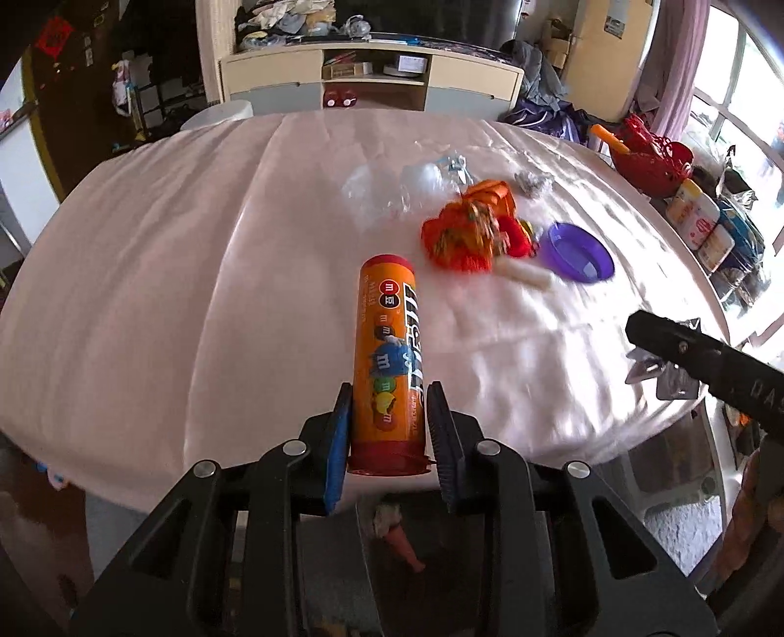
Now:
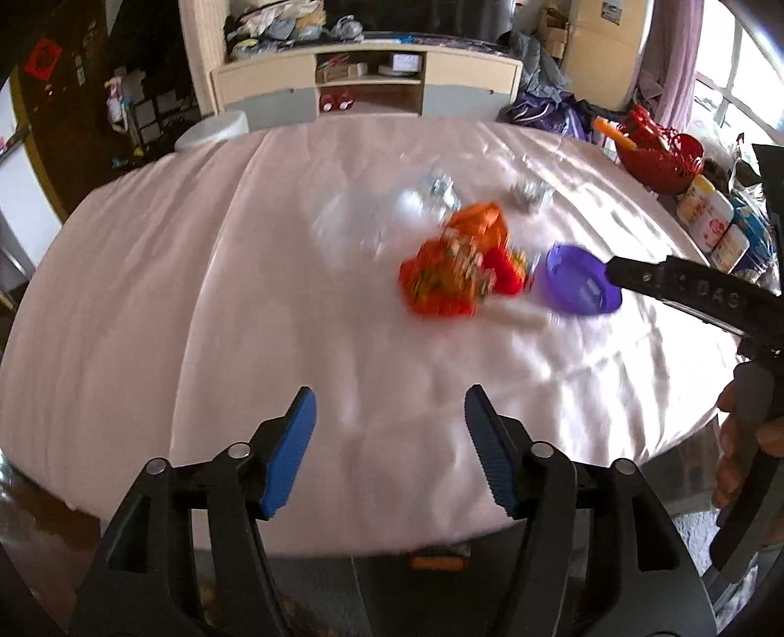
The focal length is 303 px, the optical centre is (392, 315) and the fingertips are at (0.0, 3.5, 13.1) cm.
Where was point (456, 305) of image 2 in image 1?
[476, 260]
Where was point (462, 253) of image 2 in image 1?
[482, 215]
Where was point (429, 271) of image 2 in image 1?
[453, 229]
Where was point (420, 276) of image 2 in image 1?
[444, 233]
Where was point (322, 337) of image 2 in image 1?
[350, 284]
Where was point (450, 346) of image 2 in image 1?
[469, 294]
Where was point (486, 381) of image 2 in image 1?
[501, 326]
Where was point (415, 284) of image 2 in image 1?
[439, 240]
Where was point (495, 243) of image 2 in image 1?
[505, 213]
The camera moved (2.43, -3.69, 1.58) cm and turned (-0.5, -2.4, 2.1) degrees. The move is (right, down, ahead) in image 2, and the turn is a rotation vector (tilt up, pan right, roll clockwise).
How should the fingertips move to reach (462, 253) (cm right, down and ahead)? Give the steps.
In image 1: (482, 215)
Lens distortion: too large to triangulate
Depth by eye: about 16.8 cm
Right of the camera = (x - centre x) * depth / focal length = (462 - 392) * 16.8 / 303 = 3.9 cm
Down from the camera = (y - centre y) * depth / focal length = (253 - 315) * 16.8 / 303 = -3.4 cm
From the fingertips = (right, down, depth) - fingertips = (3.9, -3.4, 16.8) - (0.0, 3.5, 13.1) = (3.9, -6.9, 3.7) cm
Between the fingers? no
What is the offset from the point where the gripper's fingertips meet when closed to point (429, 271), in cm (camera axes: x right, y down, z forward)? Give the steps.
In image 1: (453, 229)
Lens distortion: too large to triangulate
Depth by eye: about 17.2 cm
Right of the camera = (x - centre x) * depth / focal length = (429 - 392) * 17.2 / 303 = 2.1 cm
Down from the camera = (y - centre y) * depth / focal length = (271 - 315) * 17.2 / 303 = -2.5 cm
From the fingertips = (right, down, depth) - fingertips = (2.1, -2.5, 17.2) - (0.0, 3.5, 13.1) = (2.1, -6.0, 4.1) cm
Between the fingers? no
